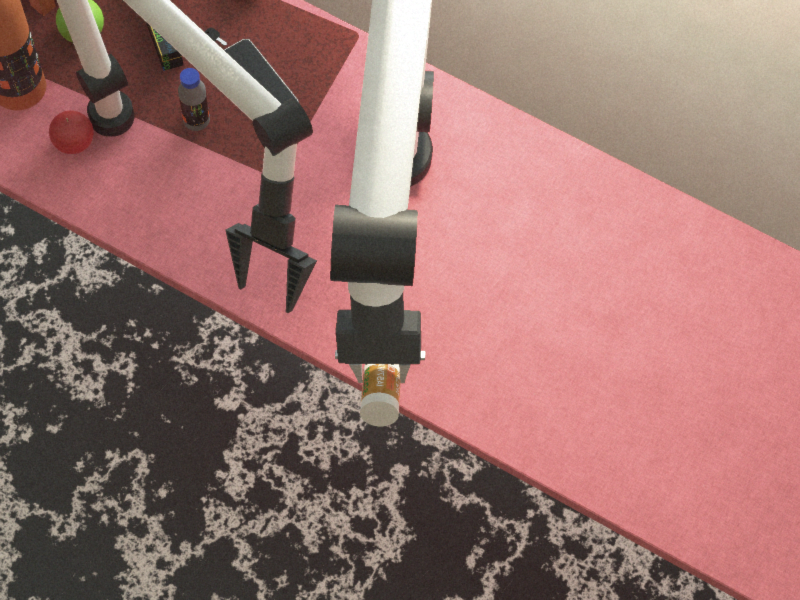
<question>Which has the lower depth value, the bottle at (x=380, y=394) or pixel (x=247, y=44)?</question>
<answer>bottle at (x=380, y=394)</answer>
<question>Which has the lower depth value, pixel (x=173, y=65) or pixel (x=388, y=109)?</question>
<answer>pixel (x=388, y=109)</answer>
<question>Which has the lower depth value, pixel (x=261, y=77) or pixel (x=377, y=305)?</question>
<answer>pixel (x=377, y=305)</answer>
